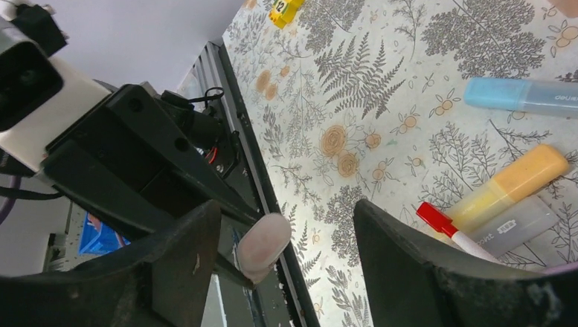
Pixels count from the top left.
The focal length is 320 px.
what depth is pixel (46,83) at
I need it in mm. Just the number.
166
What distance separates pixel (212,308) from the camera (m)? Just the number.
0.476
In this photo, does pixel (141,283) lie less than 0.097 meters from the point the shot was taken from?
yep
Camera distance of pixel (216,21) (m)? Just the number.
0.756
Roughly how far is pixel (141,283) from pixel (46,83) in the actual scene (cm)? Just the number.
15.4
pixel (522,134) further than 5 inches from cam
yep
